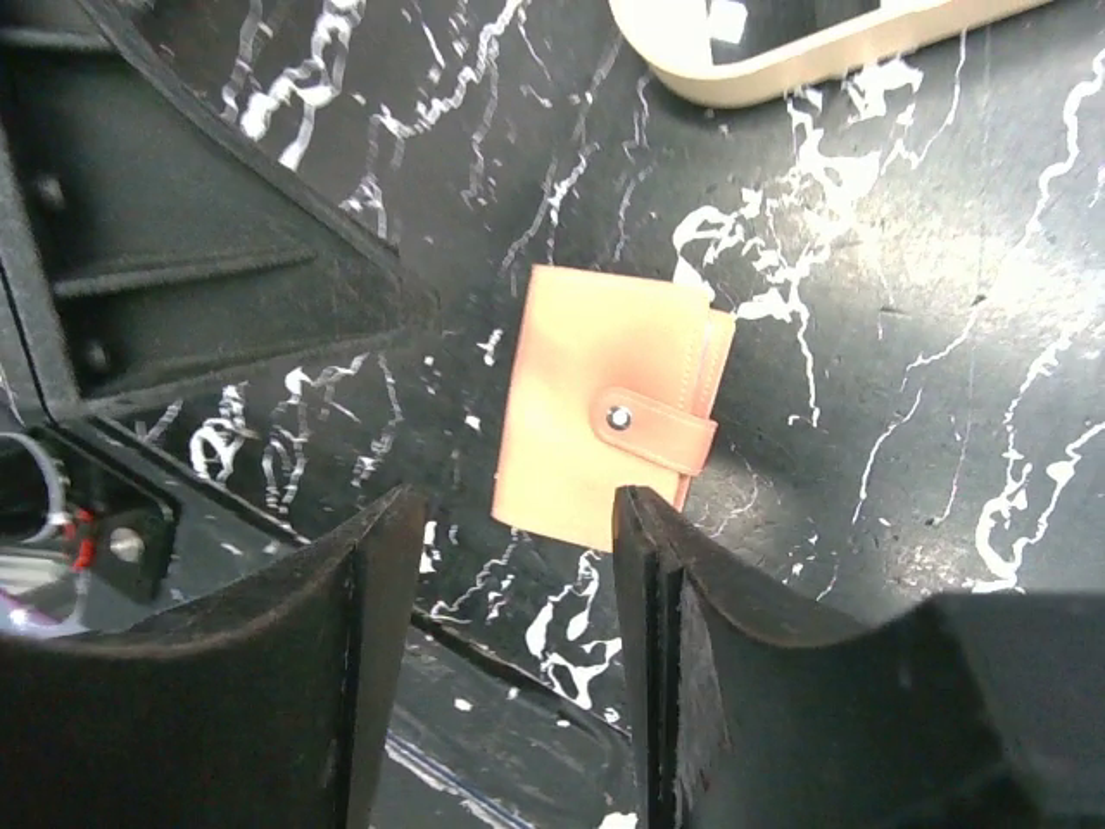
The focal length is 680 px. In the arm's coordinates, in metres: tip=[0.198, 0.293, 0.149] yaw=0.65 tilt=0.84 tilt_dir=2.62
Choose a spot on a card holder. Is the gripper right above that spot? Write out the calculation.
Card holder: pixel (587, 398)
Where the gripper would land: (645, 432)
Gap right in the picture: about -0.023 m
Gap up in the picture: about 0.013 m
Picture right, in the arm's axes = (cos(yaw), sin(yaw)) = (cos(0.65), sin(0.65)) = (0.796, 0.605)
Picture up, in the arm's axes = (-sin(yaw), cos(yaw)) = (-0.605, 0.796)
Move = gap right * picture right + gap up * picture up = -0.023 * (0.796, 0.605) + 0.013 * (-0.605, 0.796) = (-0.026, -0.004) m
New position = tip + move = (0.198, 0.293) + (-0.026, -0.004) = (0.172, 0.289) m
Length of the move = sqrt((-0.026)^2 + (-0.004)^2) = 0.026 m
Lined up (within 0.02 m)? 0.026 >= 0.02, so no
